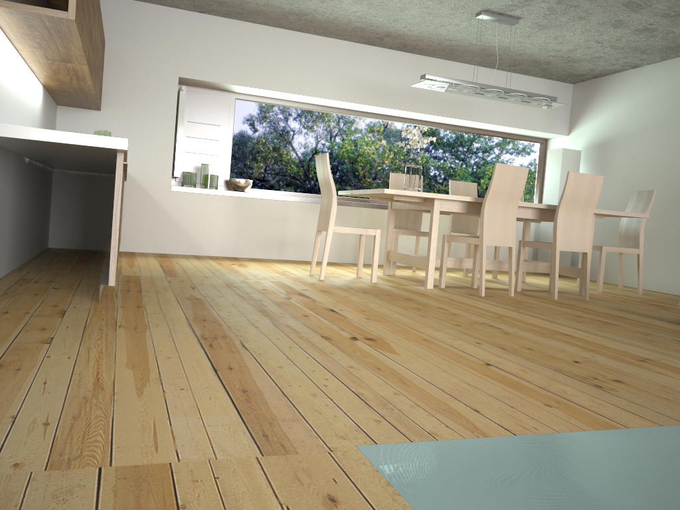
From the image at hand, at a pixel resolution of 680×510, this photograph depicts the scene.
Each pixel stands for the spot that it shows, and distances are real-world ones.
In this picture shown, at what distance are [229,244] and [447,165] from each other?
301cm

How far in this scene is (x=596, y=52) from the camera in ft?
20.2

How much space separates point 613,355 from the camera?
2628 millimetres

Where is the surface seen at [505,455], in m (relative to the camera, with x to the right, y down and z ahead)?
(0.38, 0.51, 1.37)

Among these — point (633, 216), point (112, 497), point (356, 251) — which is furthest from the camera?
point (356, 251)

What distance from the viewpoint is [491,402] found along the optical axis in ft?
5.83

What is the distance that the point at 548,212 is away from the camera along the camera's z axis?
4998mm

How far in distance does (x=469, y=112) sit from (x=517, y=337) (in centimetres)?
467

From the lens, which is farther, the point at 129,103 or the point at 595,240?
the point at 595,240

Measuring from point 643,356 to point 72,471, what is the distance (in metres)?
2.43

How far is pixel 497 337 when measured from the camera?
285cm

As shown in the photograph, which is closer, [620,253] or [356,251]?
[620,253]

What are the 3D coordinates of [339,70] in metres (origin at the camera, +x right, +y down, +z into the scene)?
(0.00, -1.84, 6.48)

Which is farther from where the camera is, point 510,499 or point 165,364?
point 165,364

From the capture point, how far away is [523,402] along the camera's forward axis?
1804 millimetres

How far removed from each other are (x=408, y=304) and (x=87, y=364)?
7.37 ft

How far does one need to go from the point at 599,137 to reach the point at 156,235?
5236 millimetres

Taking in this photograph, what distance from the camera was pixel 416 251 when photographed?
6.16 m

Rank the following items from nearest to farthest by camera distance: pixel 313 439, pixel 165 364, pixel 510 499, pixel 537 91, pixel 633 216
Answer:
pixel 510 499, pixel 313 439, pixel 165 364, pixel 633 216, pixel 537 91

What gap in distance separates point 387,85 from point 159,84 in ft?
8.15

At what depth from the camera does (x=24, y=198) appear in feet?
13.5

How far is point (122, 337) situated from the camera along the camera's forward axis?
2.23 metres

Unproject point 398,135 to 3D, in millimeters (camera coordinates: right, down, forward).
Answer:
(714, -1248, 7237)
